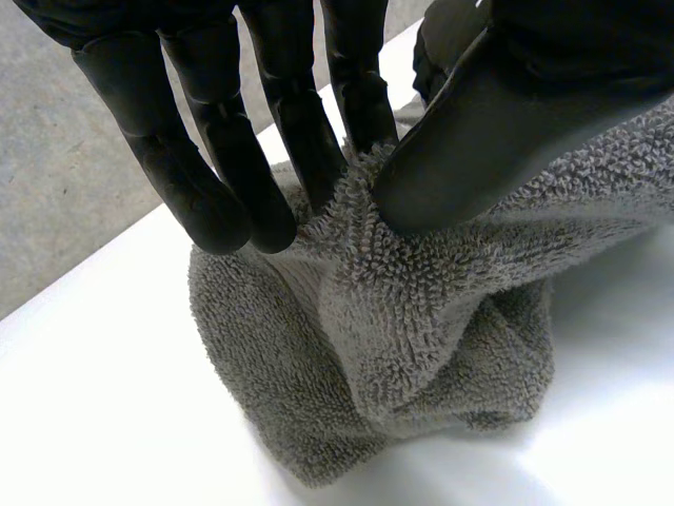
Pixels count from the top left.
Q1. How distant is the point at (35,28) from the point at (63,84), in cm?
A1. ~7.2 cm

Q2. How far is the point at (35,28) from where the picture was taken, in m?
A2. Close to 0.563 m.

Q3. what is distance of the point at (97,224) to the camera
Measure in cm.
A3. Maybe 66.6 cm.

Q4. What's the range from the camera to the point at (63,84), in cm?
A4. 59.5 cm.

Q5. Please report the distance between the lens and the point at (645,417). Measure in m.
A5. 0.207 m.

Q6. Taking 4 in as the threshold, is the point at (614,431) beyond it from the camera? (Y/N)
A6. Y

